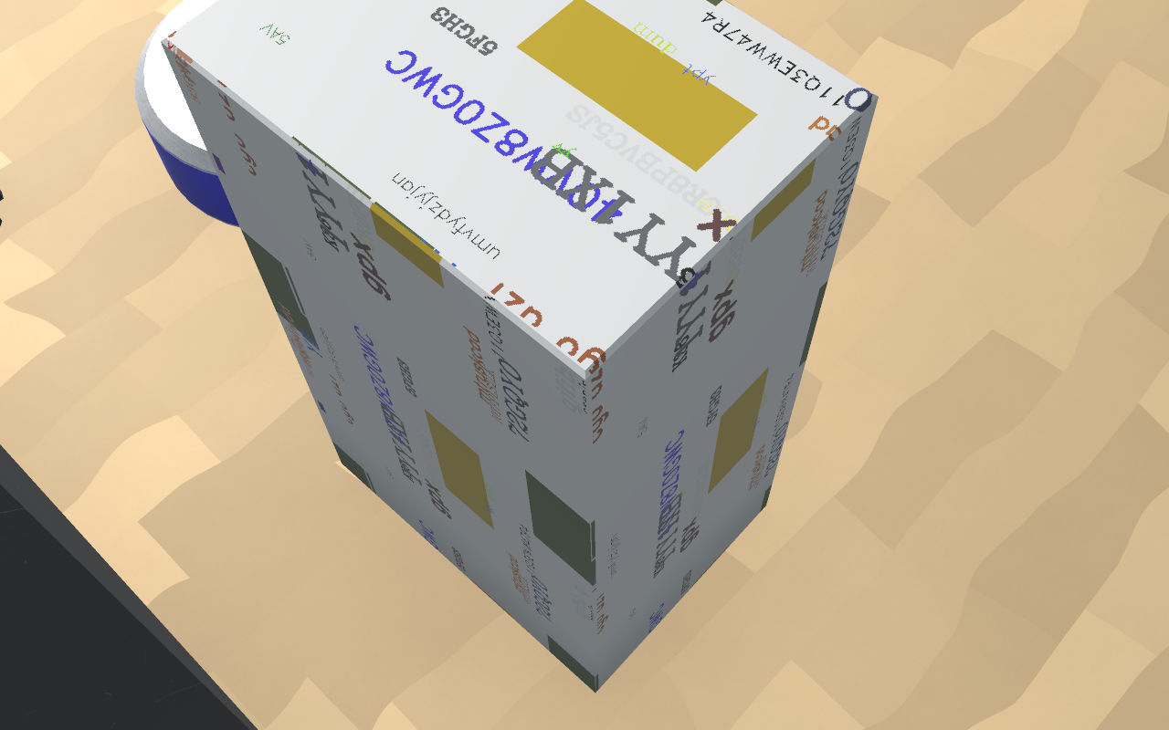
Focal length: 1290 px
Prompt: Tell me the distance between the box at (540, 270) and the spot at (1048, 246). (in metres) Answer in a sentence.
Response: Measured point to point, the box at (540, 270) and the spot at (1048, 246) are 0.251 m apart.

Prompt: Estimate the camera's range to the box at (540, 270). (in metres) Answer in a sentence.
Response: The box at (540, 270) lies at roughly 0.188 m from the camera.

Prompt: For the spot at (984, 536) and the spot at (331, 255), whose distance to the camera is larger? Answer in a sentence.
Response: Between the spot at (331, 255) and the spot at (984, 536), the one that lies farther from the camera is the spot at (984, 536).

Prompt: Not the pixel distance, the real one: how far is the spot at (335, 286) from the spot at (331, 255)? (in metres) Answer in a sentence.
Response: As the crow flies, the spot at (335, 286) to the spot at (331, 255) is 0.013 m.

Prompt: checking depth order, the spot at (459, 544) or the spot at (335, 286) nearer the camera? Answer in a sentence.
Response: Of the spot at (459, 544) and the spot at (335, 286), the camera is closer to the spot at (335, 286).

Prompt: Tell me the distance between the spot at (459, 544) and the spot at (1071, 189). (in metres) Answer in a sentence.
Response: distance from the spot at (459, 544) to the spot at (1071, 189) is roughly 0.223 m

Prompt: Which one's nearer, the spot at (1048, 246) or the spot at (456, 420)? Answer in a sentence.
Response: Between the spot at (456, 420) and the spot at (1048, 246), the nearer to the camera turns out to be the spot at (456, 420).

